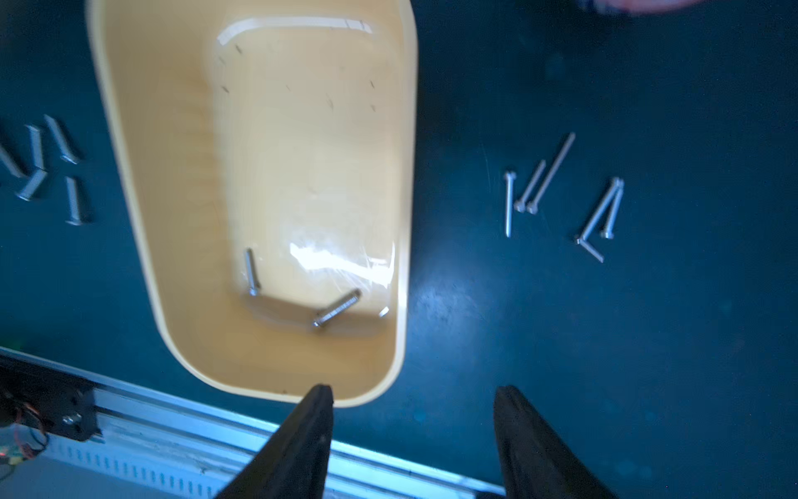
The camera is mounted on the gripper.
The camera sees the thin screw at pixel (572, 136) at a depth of 7.6 inches.
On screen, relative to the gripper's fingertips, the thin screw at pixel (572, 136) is higher.
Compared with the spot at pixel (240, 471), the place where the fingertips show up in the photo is higher.
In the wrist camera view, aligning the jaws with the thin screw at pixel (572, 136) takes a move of 4.5 inches right and 2.5 inches up.
